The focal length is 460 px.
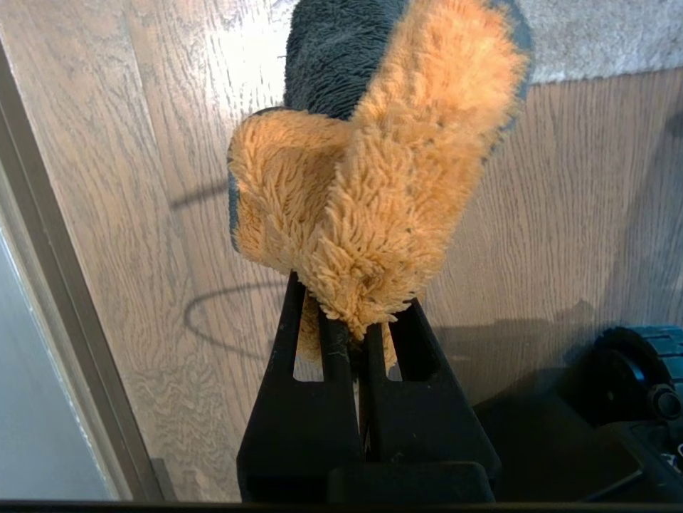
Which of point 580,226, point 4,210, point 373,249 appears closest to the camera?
point 373,249

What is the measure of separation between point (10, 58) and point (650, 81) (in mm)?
612

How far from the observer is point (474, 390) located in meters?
0.617

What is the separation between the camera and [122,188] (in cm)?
48.0

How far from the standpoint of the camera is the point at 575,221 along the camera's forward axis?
530 mm

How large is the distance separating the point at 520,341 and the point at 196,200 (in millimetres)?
422

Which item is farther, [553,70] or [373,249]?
[553,70]

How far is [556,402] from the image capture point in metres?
0.598

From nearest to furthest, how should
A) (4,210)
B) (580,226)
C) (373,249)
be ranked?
(373,249) → (4,210) → (580,226)

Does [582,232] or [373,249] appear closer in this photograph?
[373,249]

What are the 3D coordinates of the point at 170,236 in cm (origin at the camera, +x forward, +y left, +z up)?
(50.6, 19.1, 2.3)

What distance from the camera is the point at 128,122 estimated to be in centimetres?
45.2

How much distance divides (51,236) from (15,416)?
182 millimetres

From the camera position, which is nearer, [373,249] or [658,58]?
[373,249]

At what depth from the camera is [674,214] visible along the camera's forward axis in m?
0.532

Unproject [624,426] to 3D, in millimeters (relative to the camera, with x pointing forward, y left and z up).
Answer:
(413, -239, -144)

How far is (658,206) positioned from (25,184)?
654 millimetres

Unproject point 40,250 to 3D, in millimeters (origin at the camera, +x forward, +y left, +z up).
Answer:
(448, 305, 6)

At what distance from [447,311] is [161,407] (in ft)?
1.292

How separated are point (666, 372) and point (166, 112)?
0.543 meters

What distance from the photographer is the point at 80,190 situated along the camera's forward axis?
0.476 metres

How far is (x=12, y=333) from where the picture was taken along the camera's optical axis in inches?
16.73

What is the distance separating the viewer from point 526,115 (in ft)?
1.569
